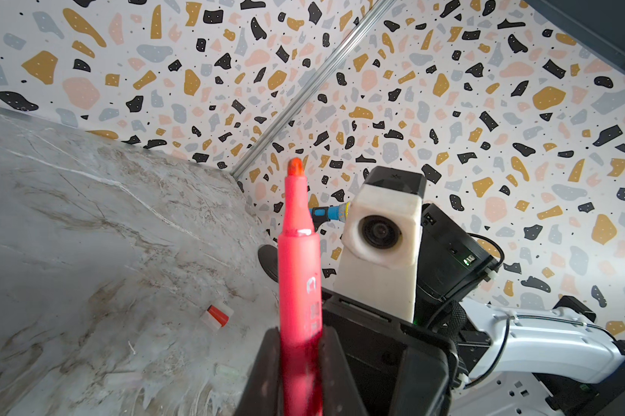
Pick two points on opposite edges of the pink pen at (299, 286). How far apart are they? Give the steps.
Physical size ~ 1.4 cm
Edges: (279, 287), (320, 286)
Apparent size = sqrt((320 - 279)**2 + (287 - 286)**2) = 41 px
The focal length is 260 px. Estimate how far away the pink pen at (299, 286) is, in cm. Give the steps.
Depth = focal length * physical size / apparent size = 260 * 1.4 / 41 = 8.9 cm
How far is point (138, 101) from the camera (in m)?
0.560
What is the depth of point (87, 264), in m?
0.347
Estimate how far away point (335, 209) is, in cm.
63.2
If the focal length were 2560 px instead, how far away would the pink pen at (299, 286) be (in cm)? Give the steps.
Depth = focal length * physical size / apparent size = 2560 * 1.4 / 41 = 87.4 cm
